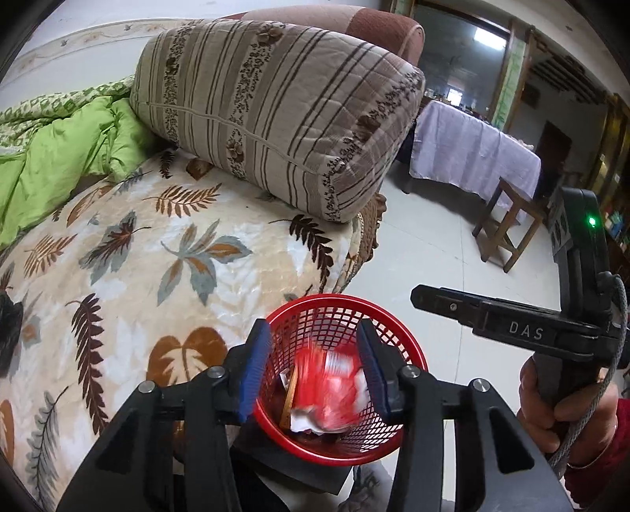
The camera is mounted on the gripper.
What's the range from the camera to the spot at [233, 146] in cm? Answer: 44.9cm
Range to the spot at [181, 356] in cm? Answer: 22.0cm
Tell me if the spot at [164, 151] is beyond 100cm from the camera. Answer: nope
What's the distance to the spot at [331, 316] from the camera position in cm? Answer: 31.7cm
Looking at this photo, is the spot at [237, 342] or the spot at [291, 323] farther from where the picture was taken? Answer: the spot at [291, 323]
How far from the camera would you say the spot at [116, 170] is in cm? Answer: 43.2cm
